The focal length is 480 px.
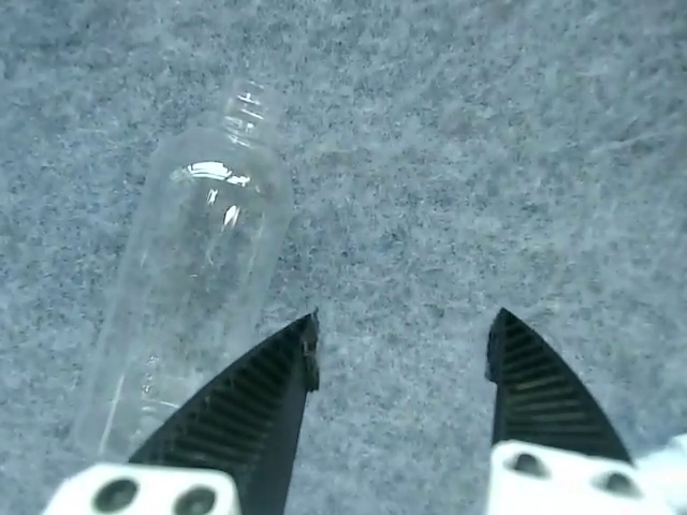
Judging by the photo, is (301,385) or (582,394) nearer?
(582,394)

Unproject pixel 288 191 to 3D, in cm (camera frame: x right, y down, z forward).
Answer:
(-1.8, -2.1, 15.6)

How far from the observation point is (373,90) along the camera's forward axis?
15.1cm

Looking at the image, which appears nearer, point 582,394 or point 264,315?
point 582,394

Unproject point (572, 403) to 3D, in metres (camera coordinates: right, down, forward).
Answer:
(0.042, 0.027, 0.089)

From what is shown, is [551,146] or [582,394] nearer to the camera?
[582,394]

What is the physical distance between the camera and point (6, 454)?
176 millimetres

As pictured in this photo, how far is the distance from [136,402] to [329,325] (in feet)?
0.239

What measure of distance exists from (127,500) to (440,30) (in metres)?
0.143

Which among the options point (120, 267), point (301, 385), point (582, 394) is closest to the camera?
point (582, 394)

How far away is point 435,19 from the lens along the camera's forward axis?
0.483ft

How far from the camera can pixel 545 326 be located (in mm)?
150

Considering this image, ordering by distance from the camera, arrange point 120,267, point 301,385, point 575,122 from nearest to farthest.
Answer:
1. point 301,385
2. point 575,122
3. point 120,267

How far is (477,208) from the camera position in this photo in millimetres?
150

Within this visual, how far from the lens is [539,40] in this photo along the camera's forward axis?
0.473 feet

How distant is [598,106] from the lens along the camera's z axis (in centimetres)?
14.3

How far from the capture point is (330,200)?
15.5 centimetres

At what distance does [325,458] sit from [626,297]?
0.107 metres

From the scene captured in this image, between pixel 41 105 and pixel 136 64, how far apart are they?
0.121 feet

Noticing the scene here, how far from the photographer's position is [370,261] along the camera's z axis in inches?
6.10

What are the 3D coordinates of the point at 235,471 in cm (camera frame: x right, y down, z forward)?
(-1.7, 3.5, 7.9)

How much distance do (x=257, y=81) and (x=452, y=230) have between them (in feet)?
0.256

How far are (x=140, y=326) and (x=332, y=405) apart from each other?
70 mm
